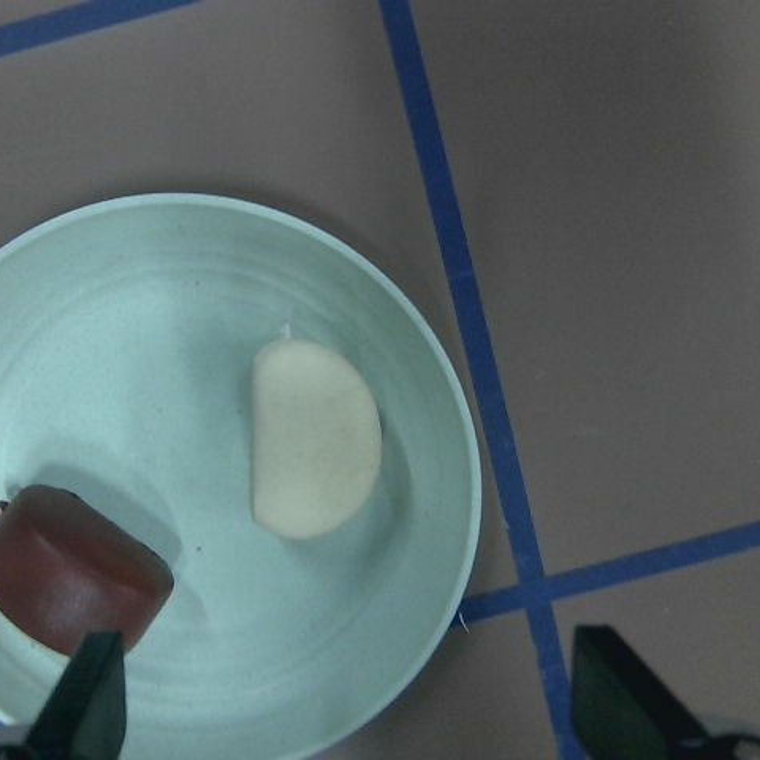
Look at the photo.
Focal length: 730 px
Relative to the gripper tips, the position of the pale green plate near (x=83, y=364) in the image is higher.
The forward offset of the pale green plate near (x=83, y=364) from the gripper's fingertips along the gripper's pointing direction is 106 millimetres.
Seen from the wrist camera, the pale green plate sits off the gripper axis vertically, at 53 millimetres up.
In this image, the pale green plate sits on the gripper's left.
